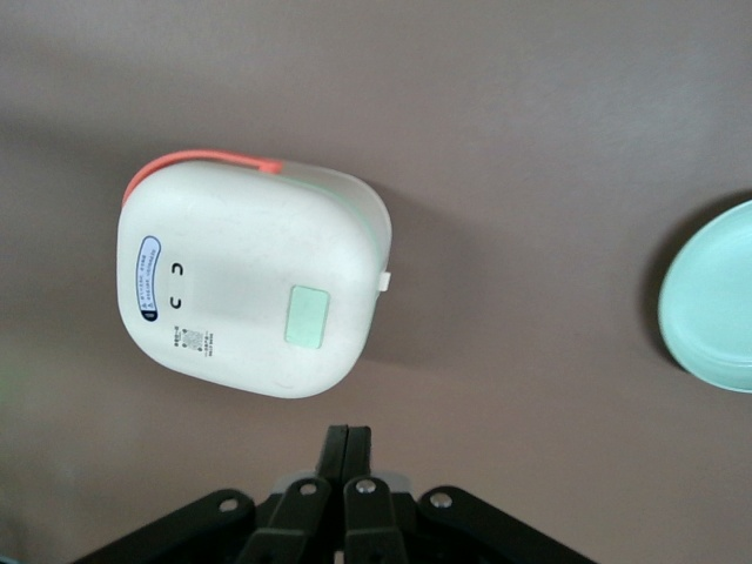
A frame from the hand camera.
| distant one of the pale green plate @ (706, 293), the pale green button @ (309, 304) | the pale green plate |
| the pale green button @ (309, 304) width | 25 millimeters |
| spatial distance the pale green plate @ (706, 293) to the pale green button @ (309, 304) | 384 millimeters |
